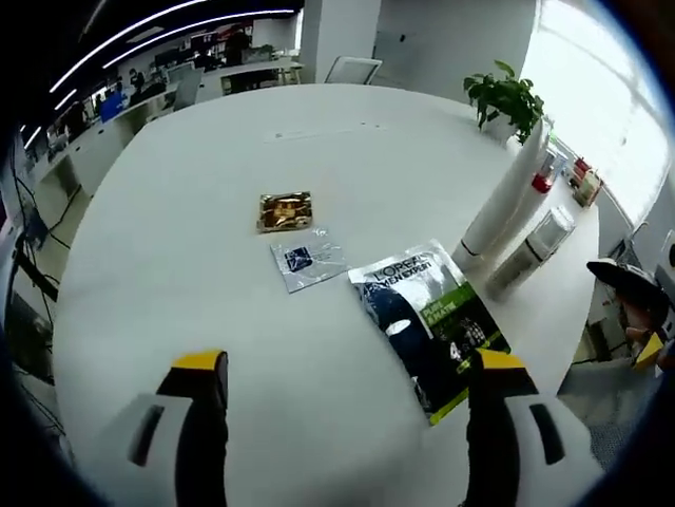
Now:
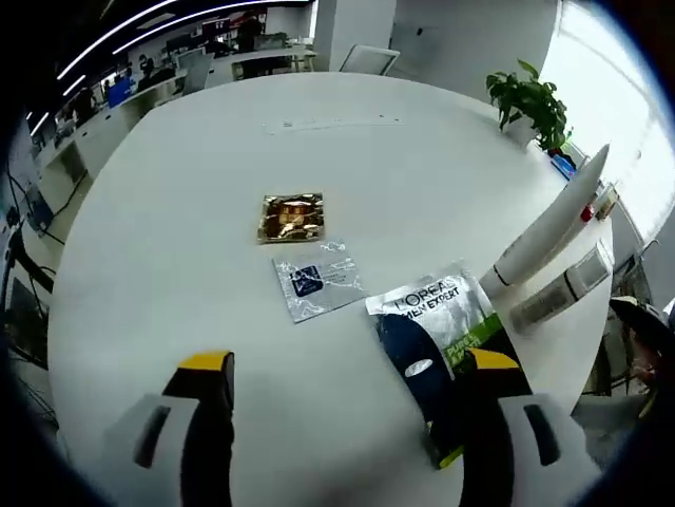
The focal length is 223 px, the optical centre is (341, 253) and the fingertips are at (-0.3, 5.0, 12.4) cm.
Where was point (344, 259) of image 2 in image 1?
[330, 241]
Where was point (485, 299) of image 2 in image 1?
[457, 270]
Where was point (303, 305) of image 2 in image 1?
[296, 278]
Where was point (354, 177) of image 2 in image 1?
[338, 177]
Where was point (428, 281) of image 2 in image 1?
[403, 256]
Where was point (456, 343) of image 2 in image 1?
[431, 306]
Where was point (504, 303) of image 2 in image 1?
[478, 276]
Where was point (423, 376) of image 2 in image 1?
[403, 334]
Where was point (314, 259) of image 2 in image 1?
[304, 242]
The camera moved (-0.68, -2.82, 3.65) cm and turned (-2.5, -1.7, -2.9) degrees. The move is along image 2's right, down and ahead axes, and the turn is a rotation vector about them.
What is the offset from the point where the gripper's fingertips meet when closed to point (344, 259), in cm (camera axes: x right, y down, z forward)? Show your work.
Match in image 1: (330, 241)
Lens distortion: small
Without the rotation = (330, 241) rotated by (2.5, 1.7, 2.9) degrees = (337, 231)
Parallax in y = 231 - 259 = -28 px
Pixels from centre = 231 - 253 = -22 px
Depth = (focal length × move down - pixels from centre × move ahead) / parallax = (223 × (-2.82) - (-22) × 3.65) / (-28) = (-628.86 - (-80.3)) / (-28) = -548.56 / (-28) = 19.6 cm
Right of the camera = (x - centre x) × depth / focal length = (344 - 341) × 19.6 / 223 = 0.3 cm
Down from the camera = (y - centre y) × depth / focal length = (259 - 253) × 19.6 / 223 = 0.5 cm
Offset = (right, down, depth) - fingertips = (0.3, 0.5, 19.6) - (-0.3, 5.0, 12.4) = (0.6, -4.5, 7.2) cm
Between the fingers? no
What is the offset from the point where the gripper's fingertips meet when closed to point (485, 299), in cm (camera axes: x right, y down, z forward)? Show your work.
Match in image 1: (457, 270)
Lens distortion: too large to triangulate
Depth by eye ≈ 18.0 cm
Right of the camera ≈ 13.9 cm
Down from the camera ≈ 4.5 cm
Offset = (right, down, depth) - fingertips = (13.9, 4.5, 18.0) - (-0.3, 5.0, 12.4) = (14.2, -0.5, 5.6) cm
Between the fingers? no
